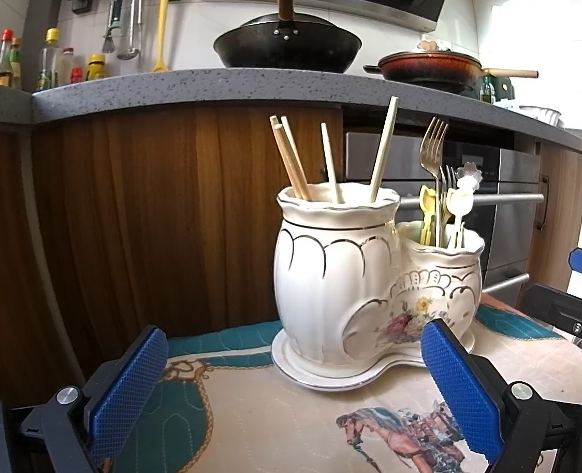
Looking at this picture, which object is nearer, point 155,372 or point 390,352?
point 155,372

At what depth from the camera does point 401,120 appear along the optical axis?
59.8 centimetres

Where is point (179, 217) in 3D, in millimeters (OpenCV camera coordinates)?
(-152, -26, 417)

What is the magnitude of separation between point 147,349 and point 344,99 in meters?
0.414

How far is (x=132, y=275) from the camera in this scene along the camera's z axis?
0.415 m

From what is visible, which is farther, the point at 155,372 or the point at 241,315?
the point at 241,315

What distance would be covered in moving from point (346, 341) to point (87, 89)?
40.0cm

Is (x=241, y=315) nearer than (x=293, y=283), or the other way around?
(x=293, y=283)

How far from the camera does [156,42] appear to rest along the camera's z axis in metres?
0.766

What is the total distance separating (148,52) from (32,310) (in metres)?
0.794

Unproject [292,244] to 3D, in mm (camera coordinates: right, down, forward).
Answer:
(1, 5, 204)

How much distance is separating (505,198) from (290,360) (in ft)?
1.864

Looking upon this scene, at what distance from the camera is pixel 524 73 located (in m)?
0.687

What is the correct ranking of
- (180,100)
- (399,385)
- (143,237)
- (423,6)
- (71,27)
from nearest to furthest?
1. (399,385)
2. (180,100)
3. (143,237)
4. (71,27)
5. (423,6)

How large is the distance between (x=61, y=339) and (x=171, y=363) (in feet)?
0.967

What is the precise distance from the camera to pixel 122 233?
0.396 meters

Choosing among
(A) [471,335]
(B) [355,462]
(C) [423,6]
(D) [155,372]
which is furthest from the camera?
(C) [423,6]

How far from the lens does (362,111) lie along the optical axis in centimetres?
55.2

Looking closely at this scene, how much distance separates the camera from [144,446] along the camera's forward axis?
6.47 inches

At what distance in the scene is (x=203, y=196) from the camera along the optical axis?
420mm

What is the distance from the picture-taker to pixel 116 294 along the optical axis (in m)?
0.414

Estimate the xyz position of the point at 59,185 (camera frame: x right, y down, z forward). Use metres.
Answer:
(-0.318, -0.071, 0.351)

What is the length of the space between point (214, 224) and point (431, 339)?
37.3 centimetres
